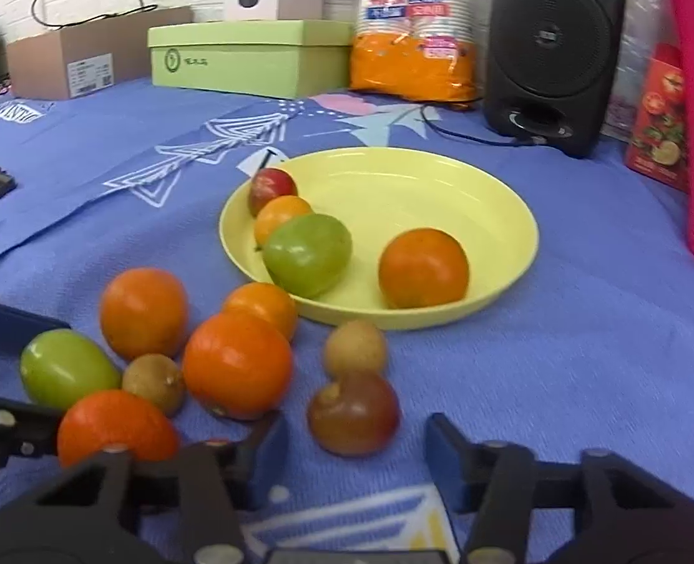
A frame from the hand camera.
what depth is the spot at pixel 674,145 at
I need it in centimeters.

34.8 centimeters.

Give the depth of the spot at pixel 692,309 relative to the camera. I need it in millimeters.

228 millimeters.

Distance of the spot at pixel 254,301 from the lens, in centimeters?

18.1 centimeters.

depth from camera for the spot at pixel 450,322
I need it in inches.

8.5 inches.

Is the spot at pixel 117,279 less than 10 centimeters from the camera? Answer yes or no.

No.

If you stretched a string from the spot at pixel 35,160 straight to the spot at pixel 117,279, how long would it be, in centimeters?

35.5 centimeters.

